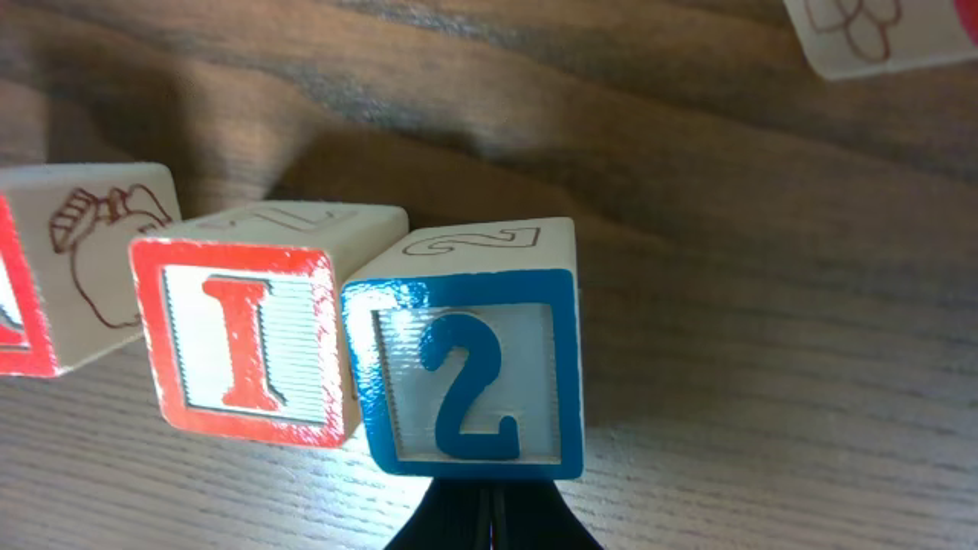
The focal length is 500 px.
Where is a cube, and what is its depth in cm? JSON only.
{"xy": [460, 304], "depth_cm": 5.9}
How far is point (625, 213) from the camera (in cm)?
8.3
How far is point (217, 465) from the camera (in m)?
0.116
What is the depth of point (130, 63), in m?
0.090
